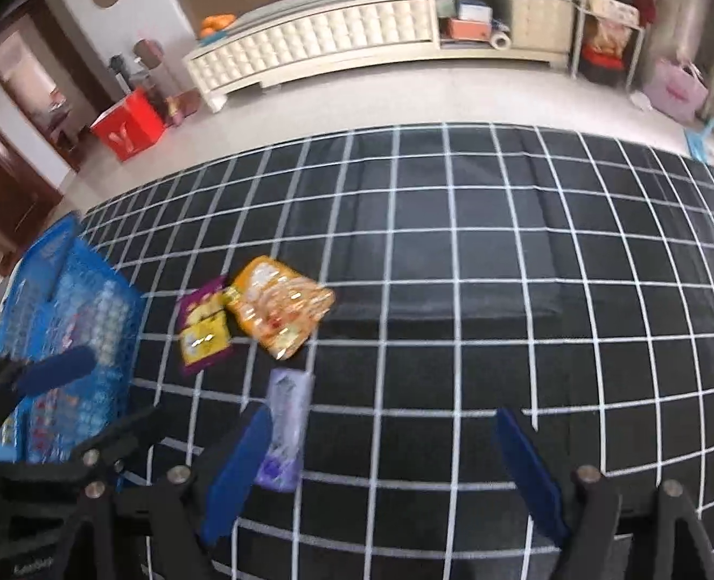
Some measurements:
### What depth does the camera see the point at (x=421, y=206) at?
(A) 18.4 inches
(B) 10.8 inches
(B)

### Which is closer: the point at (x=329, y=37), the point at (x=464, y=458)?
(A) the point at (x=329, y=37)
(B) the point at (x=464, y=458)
(B)

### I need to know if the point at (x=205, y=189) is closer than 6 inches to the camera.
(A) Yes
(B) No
(B)

